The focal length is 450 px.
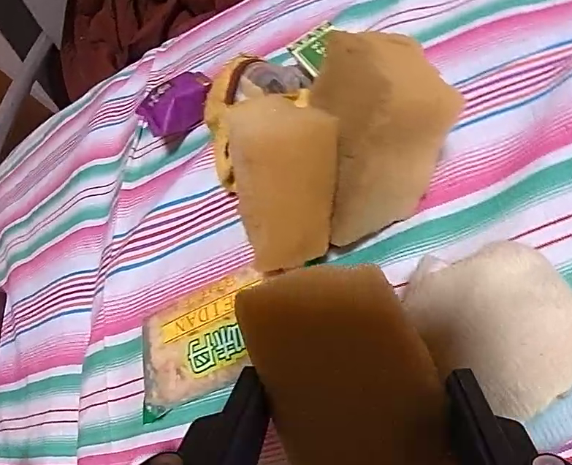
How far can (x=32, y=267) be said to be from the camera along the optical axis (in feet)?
1.176

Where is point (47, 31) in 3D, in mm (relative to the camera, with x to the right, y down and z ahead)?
(-605, -495, 921)

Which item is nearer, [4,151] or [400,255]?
[400,255]

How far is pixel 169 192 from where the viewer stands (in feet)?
0.920

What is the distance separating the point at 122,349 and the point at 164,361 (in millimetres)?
58

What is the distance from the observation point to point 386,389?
0.104 metres

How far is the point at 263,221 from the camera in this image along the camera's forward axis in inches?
7.09

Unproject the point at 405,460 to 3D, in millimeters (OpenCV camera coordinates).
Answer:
(28, 57, 99)

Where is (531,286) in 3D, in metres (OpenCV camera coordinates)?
(0.073, 0.016, 0.120)

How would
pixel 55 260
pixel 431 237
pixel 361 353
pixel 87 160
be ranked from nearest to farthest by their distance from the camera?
pixel 361 353, pixel 431 237, pixel 55 260, pixel 87 160

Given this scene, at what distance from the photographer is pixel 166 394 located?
20.2 centimetres

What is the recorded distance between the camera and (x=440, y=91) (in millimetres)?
164

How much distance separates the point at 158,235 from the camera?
0.902 ft

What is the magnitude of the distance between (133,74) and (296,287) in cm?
38.1

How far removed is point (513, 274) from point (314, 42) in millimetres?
185

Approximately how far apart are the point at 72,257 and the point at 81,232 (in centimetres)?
2.2

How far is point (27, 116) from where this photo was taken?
1.393 m

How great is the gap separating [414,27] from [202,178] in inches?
6.43

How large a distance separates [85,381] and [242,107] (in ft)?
0.623

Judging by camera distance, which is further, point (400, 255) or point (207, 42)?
point (207, 42)

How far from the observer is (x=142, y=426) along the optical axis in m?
0.217

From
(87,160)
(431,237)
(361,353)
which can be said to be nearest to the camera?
(361,353)

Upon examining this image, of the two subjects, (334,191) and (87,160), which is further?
(87,160)
